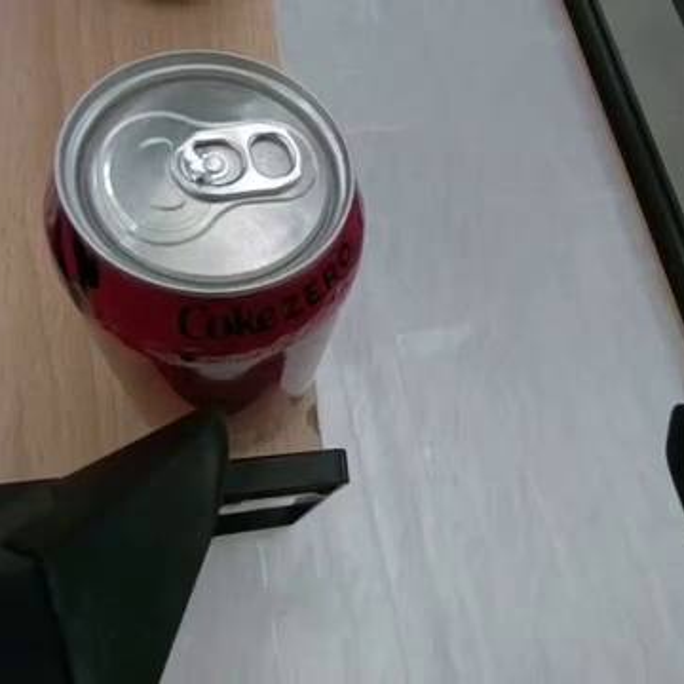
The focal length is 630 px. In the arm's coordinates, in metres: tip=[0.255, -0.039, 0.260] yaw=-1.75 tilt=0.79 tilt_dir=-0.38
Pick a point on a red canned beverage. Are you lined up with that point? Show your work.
Red canned beverage: pixel (206, 215)
Going straight down, the gripper lands at: (316, 566)
Gap right in the image ≈ -0.047 m
Gap up in the image ≈ 0.040 m
Image right, in the arm's axes = (cos(yaw), sin(yaw)) = (cos(-1.75), sin(-1.75)) = (-0.178, -0.984)
Image up, in the arm's axes = (-sin(yaw), cos(yaw)) = (0.984, -0.178)
Move = gap right × image right + gap up × image up = -0.047 × (-0.178, -0.984) + 0.040 × (0.984, -0.178) = (0.048, 0.039) m
Target = tip + move = (0.255, -0.039) + (0.048, 0.039) = (0.303, 0.000) m
Distance to move = √(0.048² + 0.039²) = 0.062 m
Lined up (within 0.02 m)? 0.062 ≥ 0.02, so no
